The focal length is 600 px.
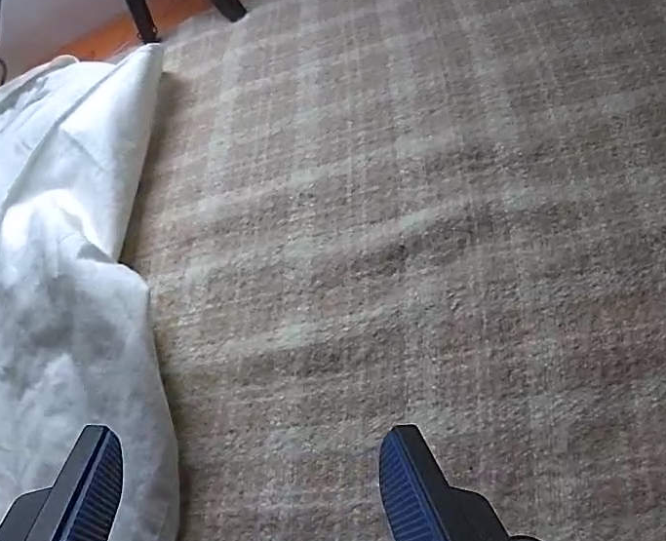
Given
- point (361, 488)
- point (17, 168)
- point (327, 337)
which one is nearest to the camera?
point (361, 488)

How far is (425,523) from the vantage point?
86mm

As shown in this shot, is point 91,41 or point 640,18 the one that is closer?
point 640,18

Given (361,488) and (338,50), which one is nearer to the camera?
(361,488)

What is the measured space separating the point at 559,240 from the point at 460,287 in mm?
36

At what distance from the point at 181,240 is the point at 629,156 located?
0.18 m

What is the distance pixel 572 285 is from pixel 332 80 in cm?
15.5

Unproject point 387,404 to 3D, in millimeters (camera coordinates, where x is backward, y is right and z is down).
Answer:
(-181, 17, 41)

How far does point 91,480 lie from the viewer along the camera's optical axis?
0.09 metres

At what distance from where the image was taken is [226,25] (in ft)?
1.14

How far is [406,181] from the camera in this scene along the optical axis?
225 millimetres

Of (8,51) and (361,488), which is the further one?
(8,51)

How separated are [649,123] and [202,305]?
0.18 meters

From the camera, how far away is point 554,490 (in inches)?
5.82

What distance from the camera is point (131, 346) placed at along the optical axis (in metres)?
0.20

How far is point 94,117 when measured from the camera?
282 millimetres

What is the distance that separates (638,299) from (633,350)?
0.02 metres

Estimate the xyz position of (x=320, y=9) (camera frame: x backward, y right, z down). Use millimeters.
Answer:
(-313, -4, -145)

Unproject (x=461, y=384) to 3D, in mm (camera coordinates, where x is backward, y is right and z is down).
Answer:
(-175, 39, 34)

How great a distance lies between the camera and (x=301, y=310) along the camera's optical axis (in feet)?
0.70

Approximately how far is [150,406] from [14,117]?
1.069 ft

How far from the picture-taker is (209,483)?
190mm

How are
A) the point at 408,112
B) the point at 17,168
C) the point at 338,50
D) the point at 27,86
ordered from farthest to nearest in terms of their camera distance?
the point at 27,86
the point at 17,168
the point at 338,50
the point at 408,112
